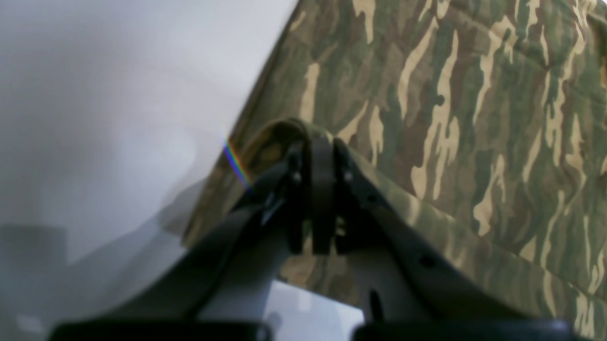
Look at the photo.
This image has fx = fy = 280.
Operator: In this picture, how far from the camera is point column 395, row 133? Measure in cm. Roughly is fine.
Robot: 21 cm
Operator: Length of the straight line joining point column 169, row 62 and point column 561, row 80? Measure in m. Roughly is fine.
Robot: 0.38 m
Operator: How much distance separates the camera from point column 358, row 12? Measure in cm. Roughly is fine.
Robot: 21 cm
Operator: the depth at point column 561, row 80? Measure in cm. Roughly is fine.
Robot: 28 cm
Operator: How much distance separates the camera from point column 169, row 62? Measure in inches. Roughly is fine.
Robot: 6 in
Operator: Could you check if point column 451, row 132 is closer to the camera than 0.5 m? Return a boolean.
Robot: True
